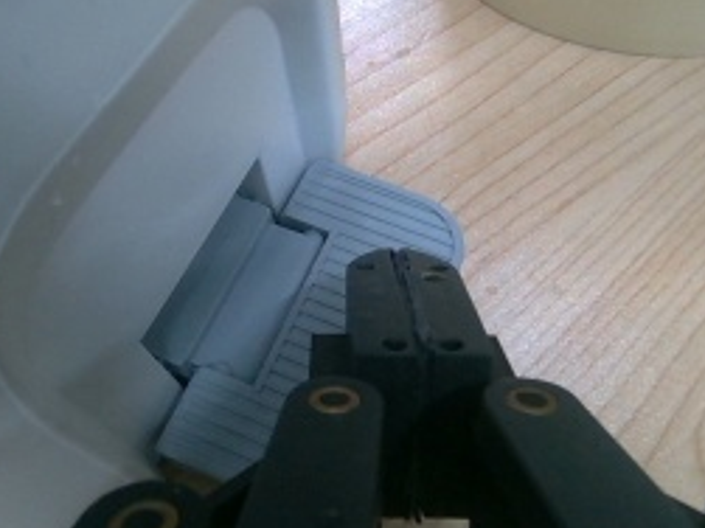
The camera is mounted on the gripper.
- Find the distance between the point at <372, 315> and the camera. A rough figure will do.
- That's 8 centimeters.
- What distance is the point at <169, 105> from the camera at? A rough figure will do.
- Estimated at 8 centimeters.
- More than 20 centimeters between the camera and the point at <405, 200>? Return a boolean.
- false
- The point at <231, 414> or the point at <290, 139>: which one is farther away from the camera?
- The point at <290, 139> is more distant.
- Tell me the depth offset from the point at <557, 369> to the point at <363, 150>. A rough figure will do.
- Around 3 centimeters, I think.
